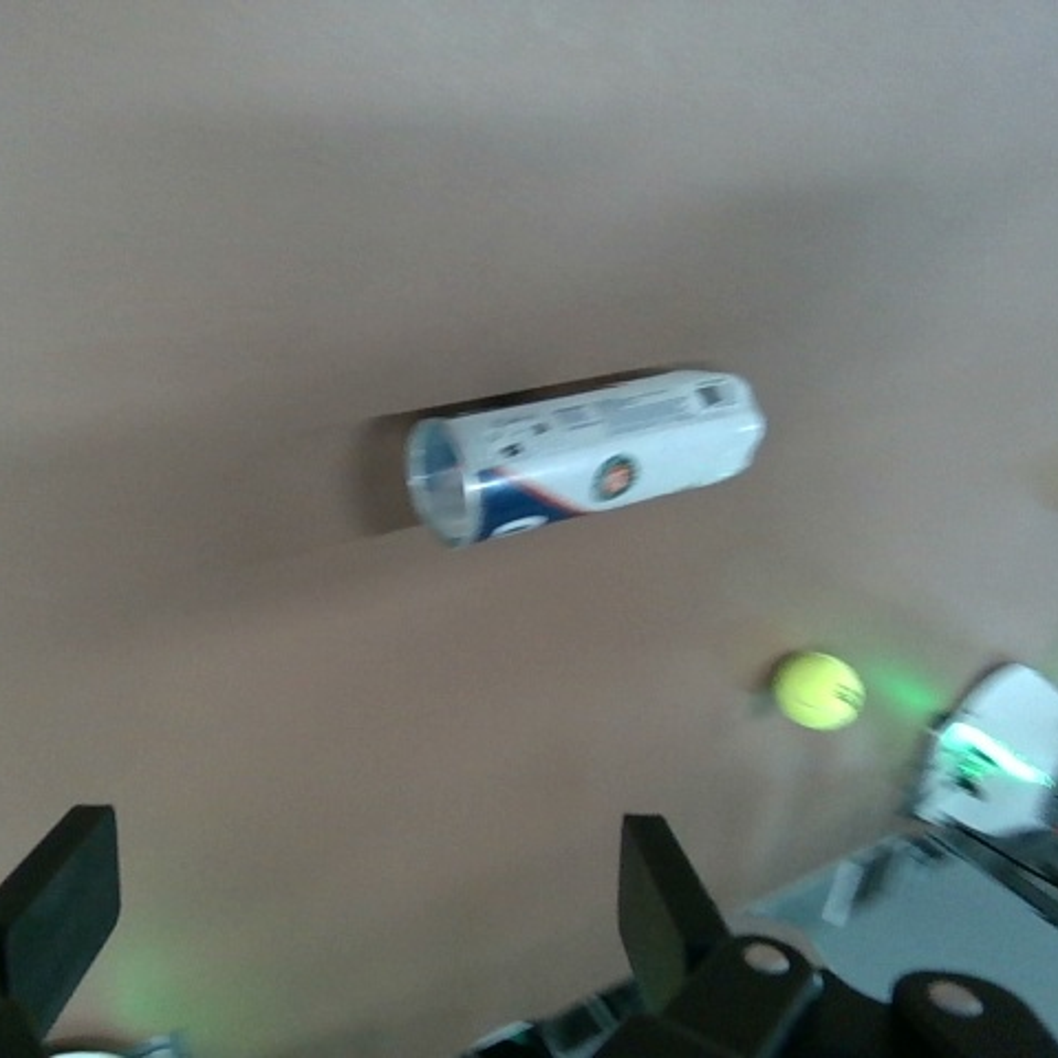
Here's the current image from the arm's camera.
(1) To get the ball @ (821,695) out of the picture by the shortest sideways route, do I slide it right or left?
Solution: Right.
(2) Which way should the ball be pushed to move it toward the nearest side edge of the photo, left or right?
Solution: Right.
